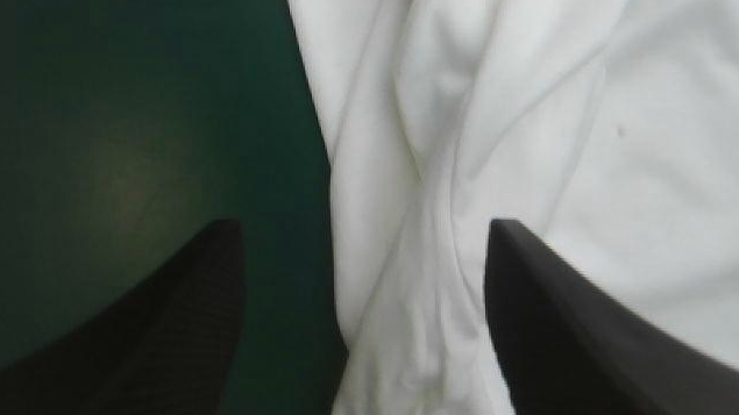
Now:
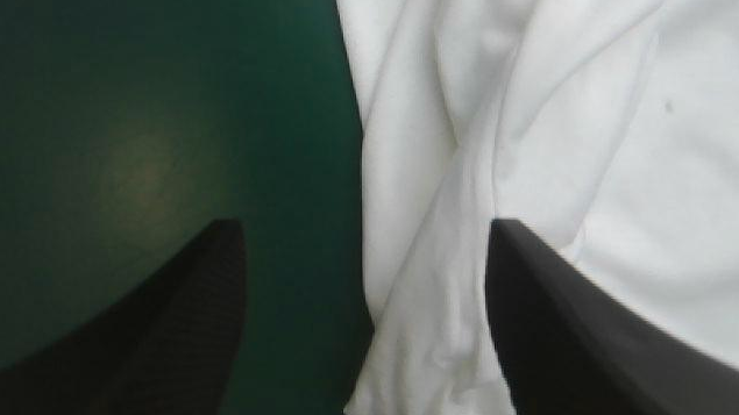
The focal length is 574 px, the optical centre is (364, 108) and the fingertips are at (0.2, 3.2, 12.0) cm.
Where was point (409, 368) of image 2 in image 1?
[381, 391]
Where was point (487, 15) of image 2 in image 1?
[441, 61]
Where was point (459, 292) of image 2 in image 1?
[423, 320]
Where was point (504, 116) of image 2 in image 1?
[459, 158]
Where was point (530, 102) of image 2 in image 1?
[483, 145]
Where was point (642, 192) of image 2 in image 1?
[598, 211]
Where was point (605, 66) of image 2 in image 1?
[555, 104]
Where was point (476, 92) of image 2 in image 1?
[435, 131]
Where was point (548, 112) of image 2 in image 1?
[500, 153]
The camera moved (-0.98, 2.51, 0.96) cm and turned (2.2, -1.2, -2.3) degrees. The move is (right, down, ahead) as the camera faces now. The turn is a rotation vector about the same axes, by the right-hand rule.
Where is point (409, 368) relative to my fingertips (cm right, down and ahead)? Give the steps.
In image 1: (381, 391)
Lens distortion: small
Corrected for the turn = (381, 391) rotated by (-2.2, 1.2, 2.3) degrees = (381, 420)
Parallax in y = 420 - 368 = 52 px
Pixels from centre = 420 - 108 = 312 px
Depth = (focal length * move down - pixels from centre * move ahead) / parallax = (574 * 2.51 - 312 * 0.96) / 52 = (1440.74 - 299.52) / 52 = 1141.22 / 52 = 21.9 cm
Right of the camera = (x - centre x) * depth / focal length = (409 - 364) * 21.9 / 574 = 1.7 cm
Down from the camera = (y - centre y) * depth / focal length = (368 - 108) * 21.9 / 574 = 9.9 cm
Offset = (right, down, depth) - fingertips = (1.7, 9.9, 21.9) - (0.2, 3.2, 12.0) = (1.5, 6.7, 9.9) cm
Would the fingertips close on that exact spot? no
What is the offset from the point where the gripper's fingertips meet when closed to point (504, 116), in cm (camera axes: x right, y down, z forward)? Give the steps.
In image 1: (459, 158)
Lens distortion: small
Corrected for the turn = (459, 158) rotated by (-2.2, 1.2, 2.3) degrees = (469, 185)
Parallax in y = 185 - 116 = 69 px
Pixels from centre = 185 - 108 = 77 px
Depth = (focal length * move down - pixels from centre * move ahead) / parallax = (574 * 2.51 - 77 * 0.96) / 69 = (1440.74 - 73.92) / 69 = 1366.82 / 69 = 19.8 cm
Right of the camera = (x - centre x) * depth / focal length = (504 - 364) * 19.8 / 574 = 4.8 cm
Down from the camera = (y - centre y) * depth / focal length = (116 - 108) * 19.8 / 574 = 0.3 cm
Offset = (right, down, depth) - fingertips = (4.8, 0.3, 19.8) - (0.2, 3.2, 12.0) = (4.6, -2.9, 7.8) cm
Would the fingertips close on that exact spot? no
